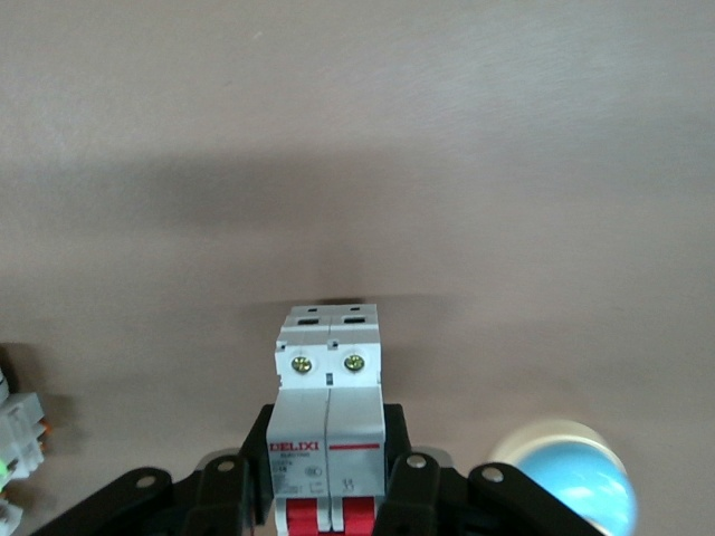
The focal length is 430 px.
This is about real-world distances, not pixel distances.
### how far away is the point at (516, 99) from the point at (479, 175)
33mm.

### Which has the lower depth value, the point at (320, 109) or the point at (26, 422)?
The point at (320, 109).

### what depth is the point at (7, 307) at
201mm.

